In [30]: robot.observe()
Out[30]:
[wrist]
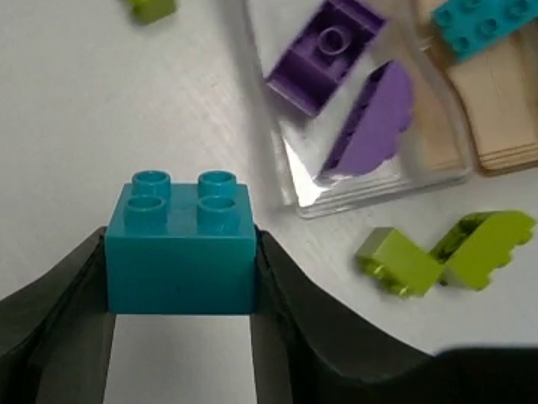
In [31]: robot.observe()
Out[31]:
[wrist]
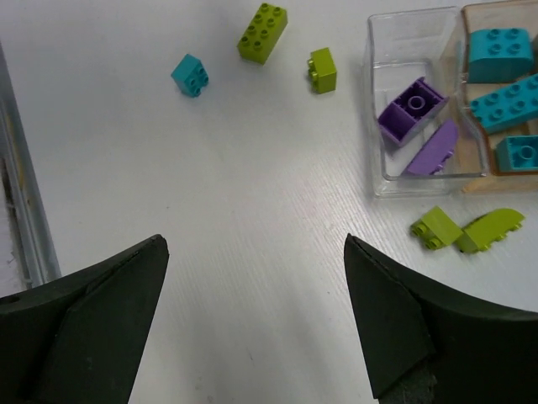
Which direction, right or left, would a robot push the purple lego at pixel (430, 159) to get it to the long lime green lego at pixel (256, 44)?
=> left
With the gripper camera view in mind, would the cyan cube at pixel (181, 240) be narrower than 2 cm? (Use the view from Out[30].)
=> no
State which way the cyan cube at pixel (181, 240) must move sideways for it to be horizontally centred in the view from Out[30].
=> right
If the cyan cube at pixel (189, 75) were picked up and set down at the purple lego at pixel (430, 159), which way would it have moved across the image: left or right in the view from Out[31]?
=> right
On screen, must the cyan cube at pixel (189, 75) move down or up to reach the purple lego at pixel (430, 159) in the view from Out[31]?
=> down
